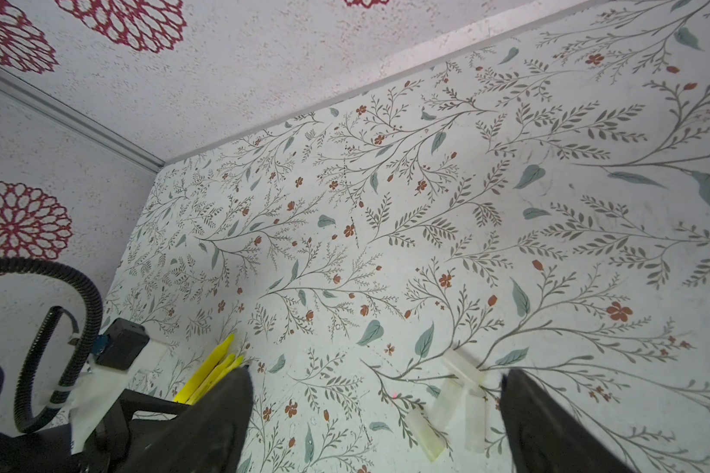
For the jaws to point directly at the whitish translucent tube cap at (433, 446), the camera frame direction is down.
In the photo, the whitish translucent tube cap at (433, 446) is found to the right of the gripper.
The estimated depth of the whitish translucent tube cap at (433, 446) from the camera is 0.251m.
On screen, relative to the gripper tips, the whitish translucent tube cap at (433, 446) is lower.
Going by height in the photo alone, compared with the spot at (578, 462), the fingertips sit higher.
